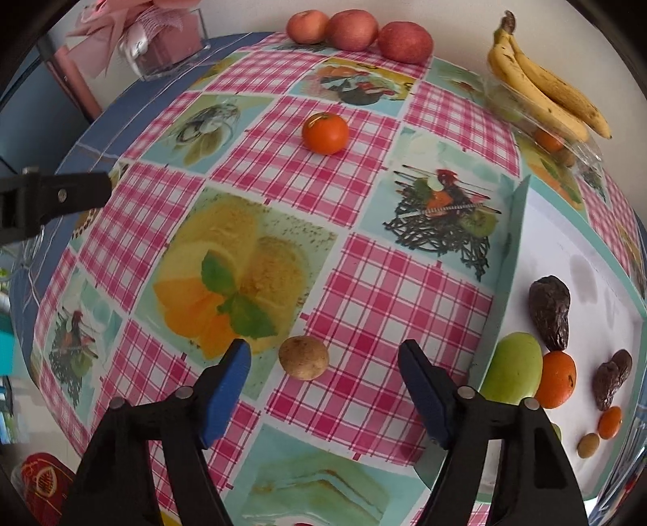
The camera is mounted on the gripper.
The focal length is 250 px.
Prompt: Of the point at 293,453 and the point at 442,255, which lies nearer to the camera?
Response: In the comparison between the point at 293,453 and the point at 442,255, the closer to the camera is the point at 293,453.

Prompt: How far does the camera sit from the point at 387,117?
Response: The point at 387,117 sits 18.0 cm from the camera.

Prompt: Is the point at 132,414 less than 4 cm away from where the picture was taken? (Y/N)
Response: N.

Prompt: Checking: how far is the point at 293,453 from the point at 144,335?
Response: The Euclidean distance from the point at 293,453 to the point at 144,335 measures 12.4 cm.

